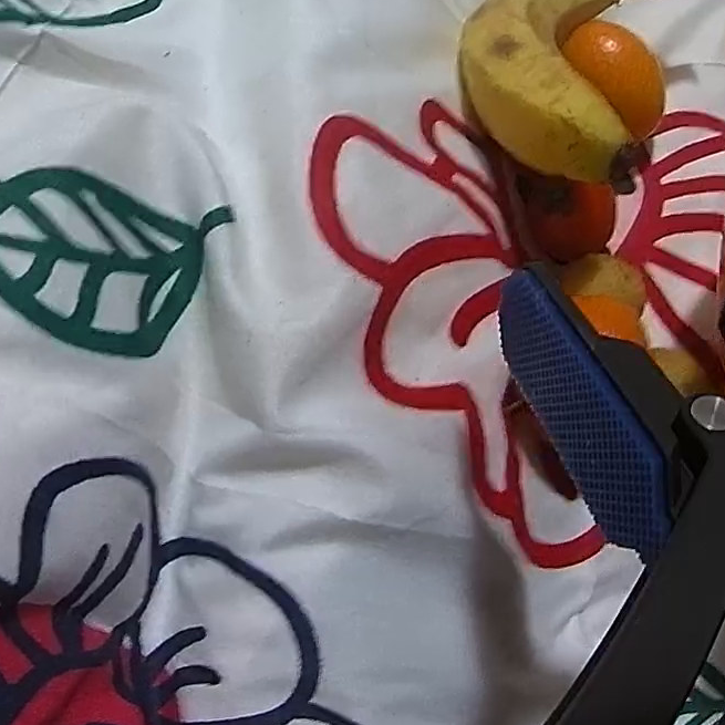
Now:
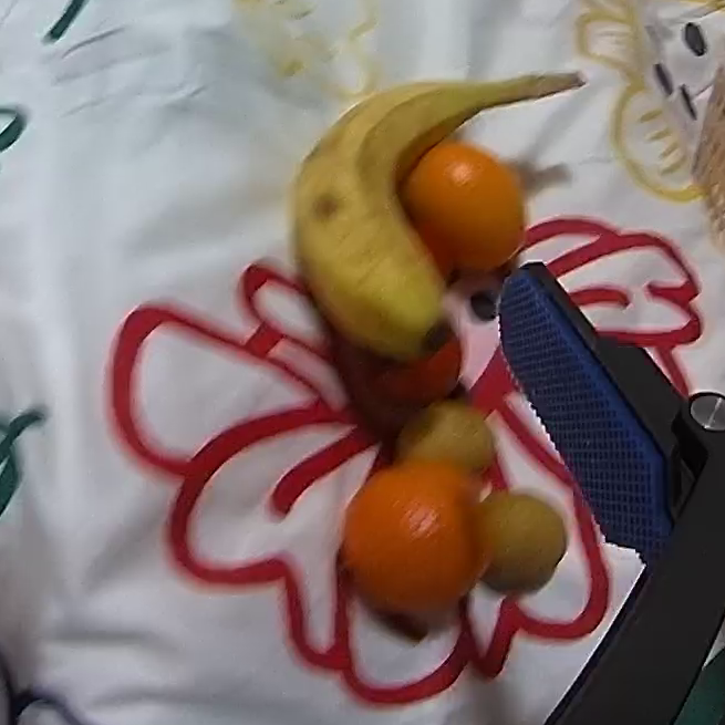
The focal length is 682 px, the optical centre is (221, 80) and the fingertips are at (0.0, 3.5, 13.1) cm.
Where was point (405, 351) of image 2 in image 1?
[593, 172]
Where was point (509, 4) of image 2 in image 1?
out of view
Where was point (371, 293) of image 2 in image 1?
[564, 113]
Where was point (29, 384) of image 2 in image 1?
[216, 186]
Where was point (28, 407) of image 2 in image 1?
[219, 205]
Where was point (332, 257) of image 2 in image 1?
[517, 86]
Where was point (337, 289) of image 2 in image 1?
[518, 119]
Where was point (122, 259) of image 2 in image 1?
[315, 71]
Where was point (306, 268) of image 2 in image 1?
[472, 115]
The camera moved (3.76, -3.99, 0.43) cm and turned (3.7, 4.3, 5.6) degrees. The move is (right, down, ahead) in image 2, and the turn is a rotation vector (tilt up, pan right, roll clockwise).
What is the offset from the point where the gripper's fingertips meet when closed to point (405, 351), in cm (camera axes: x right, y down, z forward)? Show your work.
Same point in image 1: (593, 172)
Lens distortion: too large to triangulate
Depth ≈ 14.6 cm
Right of the camera ≈ 4.3 cm
Down from the camera ≈ 6.3 cm
From the fingertips = (right, down, depth) - fingertips = (4.3, 6.3, 14.6) - (0.0, 3.5, 13.1) = (4.3, 2.8, 1.5) cm
Would closing now pinch that exact spot? no
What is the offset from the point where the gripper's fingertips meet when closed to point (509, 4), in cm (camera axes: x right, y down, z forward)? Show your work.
Same point in image 1: out of view, so can't triangulate
Depth ≈ 27.6 cm
Right of the camera ≈ 12.5 cm
Down from the camera ≈ -3.3 cm
From the fingertips = (right, down, depth) - fingertips = (12.5, -3.3, 27.6) - (0.0, 3.5, 13.1) = (12.5, -6.8, 14.5) cm
Would closing now pinch that exact spot? no
